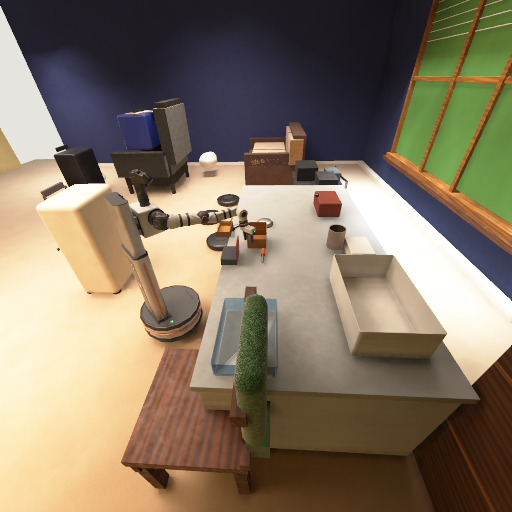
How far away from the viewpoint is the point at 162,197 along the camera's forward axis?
4.624 meters

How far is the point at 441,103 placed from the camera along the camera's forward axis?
3084 millimetres

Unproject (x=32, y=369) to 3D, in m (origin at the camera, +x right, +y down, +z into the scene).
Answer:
(-1.744, 0.885, 1.911)

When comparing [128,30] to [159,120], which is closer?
[159,120]

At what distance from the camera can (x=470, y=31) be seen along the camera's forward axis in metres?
2.603

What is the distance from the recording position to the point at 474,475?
1.007 meters

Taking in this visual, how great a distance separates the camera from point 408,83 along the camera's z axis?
4.000 meters

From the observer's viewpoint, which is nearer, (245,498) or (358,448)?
(245,498)

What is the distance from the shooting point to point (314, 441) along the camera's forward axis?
136.8 centimetres

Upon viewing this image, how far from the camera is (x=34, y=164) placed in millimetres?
6719

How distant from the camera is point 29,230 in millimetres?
3716

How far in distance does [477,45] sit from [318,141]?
337.0cm

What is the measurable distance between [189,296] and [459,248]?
121.89 inches

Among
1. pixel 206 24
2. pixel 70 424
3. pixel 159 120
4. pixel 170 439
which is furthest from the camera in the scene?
pixel 206 24

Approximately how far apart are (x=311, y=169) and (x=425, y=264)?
1822mm

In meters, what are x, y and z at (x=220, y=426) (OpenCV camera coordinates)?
(-0.164, 0.788, 1.133)

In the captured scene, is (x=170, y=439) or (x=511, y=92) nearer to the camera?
(x=170, y=439)

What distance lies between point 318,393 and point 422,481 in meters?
0.992

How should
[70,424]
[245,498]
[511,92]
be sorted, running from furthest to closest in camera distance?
[511,92]
[70,424]
[245,498]

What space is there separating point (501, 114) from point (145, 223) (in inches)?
128.38

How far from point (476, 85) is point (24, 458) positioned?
4.867 meters

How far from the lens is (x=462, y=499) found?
3.501 feet

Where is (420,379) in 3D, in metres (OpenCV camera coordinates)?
(0.689, 0.517, 1.026)
